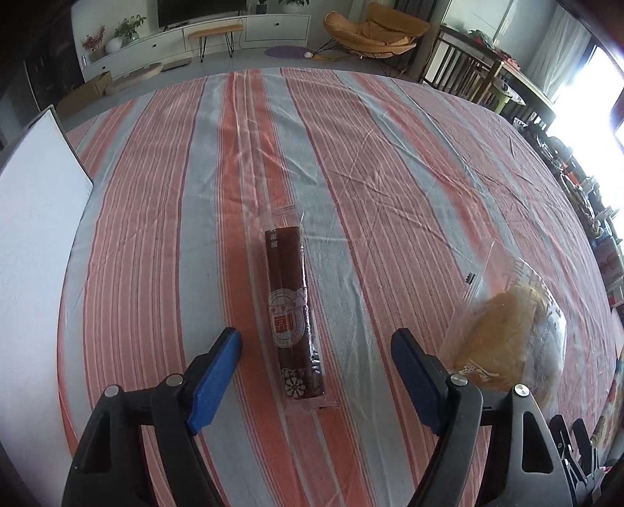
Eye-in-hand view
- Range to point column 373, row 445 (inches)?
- 4 inches
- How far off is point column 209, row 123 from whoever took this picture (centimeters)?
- 19 centimeters
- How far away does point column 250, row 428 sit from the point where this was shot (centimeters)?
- 10 centimeters
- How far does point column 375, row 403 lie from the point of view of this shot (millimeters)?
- 113 millimeters
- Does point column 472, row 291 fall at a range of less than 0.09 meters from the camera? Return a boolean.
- false
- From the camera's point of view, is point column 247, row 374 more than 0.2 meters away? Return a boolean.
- false
